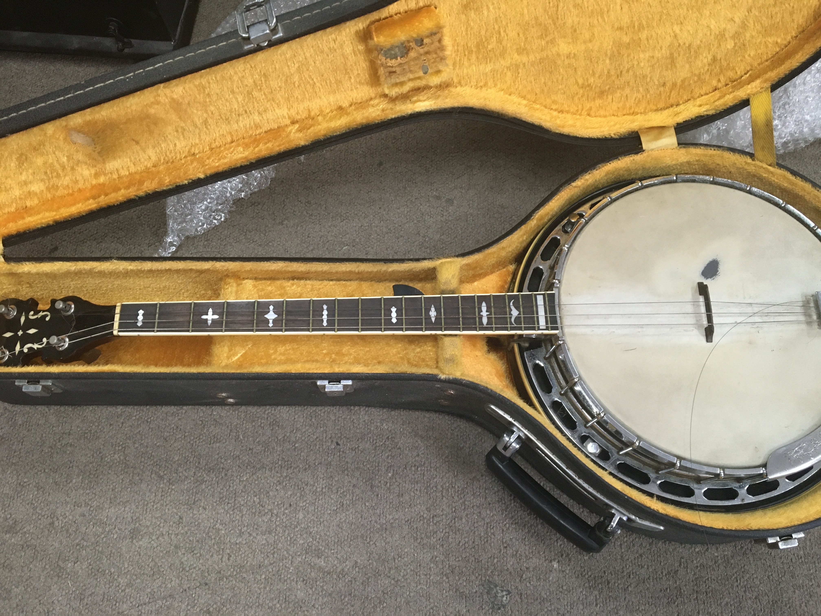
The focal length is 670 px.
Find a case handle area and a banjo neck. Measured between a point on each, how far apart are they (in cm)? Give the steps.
Case handle area: pixel (547, 499), depth: about 66.3 cm
Banjo neck: pixel (345, 317), depth: about 66.1 cm
Difference across the image: about 26.8 cm
Depth difference = 66.3 - 66.1 = 0.2 cm
Distance = sqrt(difference across the image^2 + depth difference^2) = sqrt(26.8^2 + 0.2^2) = 26.8 cm
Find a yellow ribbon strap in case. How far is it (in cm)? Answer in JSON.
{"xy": [763, 126], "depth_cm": 69.7}
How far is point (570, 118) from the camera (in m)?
0.711
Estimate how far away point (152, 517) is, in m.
0.763
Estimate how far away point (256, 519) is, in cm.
76.1
